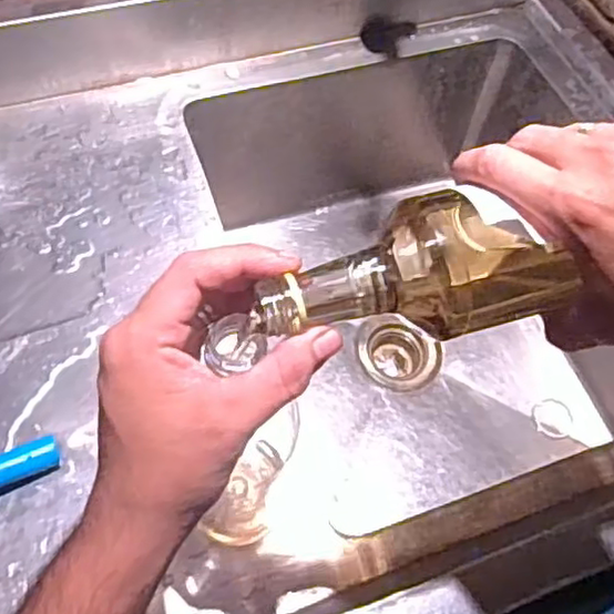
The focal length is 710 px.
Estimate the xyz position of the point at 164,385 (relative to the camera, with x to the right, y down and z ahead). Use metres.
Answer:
(-0.058, 0.031, 0.298)

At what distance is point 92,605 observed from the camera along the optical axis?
29.2 cm

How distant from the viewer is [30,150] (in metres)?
0.76

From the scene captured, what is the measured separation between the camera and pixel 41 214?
0.72m

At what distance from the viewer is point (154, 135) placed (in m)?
0.78

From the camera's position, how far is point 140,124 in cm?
78.4

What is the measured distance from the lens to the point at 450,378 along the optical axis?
1009mm

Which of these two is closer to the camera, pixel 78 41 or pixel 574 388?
pixel 78 41

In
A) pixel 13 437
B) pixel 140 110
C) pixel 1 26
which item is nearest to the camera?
pixel 13 437

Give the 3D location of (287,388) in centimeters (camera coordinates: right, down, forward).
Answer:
(-0.8, 3.3, 30.8)

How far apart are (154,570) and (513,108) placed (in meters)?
0.82

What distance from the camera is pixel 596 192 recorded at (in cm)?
28.5

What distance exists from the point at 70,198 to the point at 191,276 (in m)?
0.48

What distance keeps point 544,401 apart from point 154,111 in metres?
0.63

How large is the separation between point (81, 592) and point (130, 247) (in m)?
0.46

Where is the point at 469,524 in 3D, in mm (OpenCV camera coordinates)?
(129, 170, 603)

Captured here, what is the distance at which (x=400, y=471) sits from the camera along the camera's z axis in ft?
3.06

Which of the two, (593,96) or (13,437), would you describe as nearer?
(13,437)

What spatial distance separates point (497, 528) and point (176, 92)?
0.56 metres

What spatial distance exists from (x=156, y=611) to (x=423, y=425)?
0.49 meters

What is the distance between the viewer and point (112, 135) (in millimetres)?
774

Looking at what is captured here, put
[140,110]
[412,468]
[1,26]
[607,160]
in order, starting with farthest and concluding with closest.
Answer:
[412,468], [140,110], [1,26], [607,160]

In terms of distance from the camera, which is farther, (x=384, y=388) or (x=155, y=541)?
(x=384, y=388)
